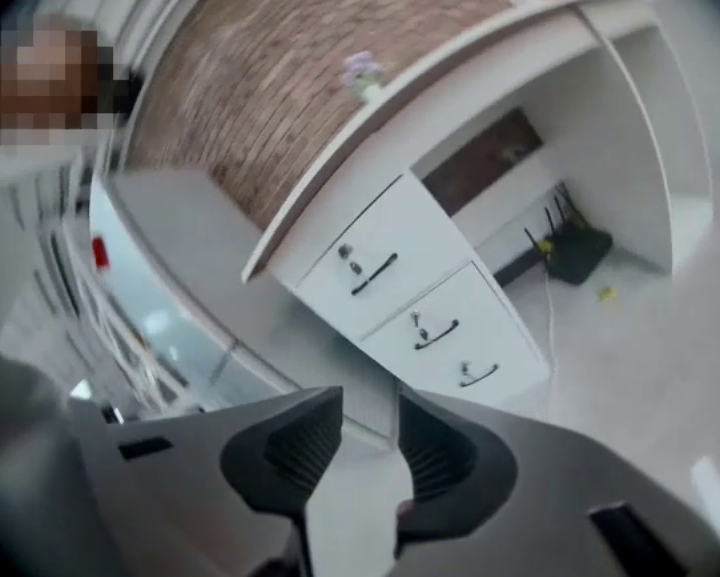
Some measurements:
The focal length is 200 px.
In this picture, how far from the camera is the surface at 310,219? (Unit: centimeters) Round it. Number only. 34
Pick the nearer of the surface at 387,211 and the stacked drawers @ 407,303. surface at 387,211
Give me the range from the camera to the surface at 277,341. (Unit: centimeters) Round it. Number only. 64
Find which of the surface at 499,273 and the surface at 245,391 lies farther from the camera. surface at 499,273
In this picture, how far from the camera is the surface at 439,363? (Unit: centimeters) Round it. Number only. 44
What's the range from the camera to the surface at 389,209? (Unit: centimeters) Round it. Number only. 31
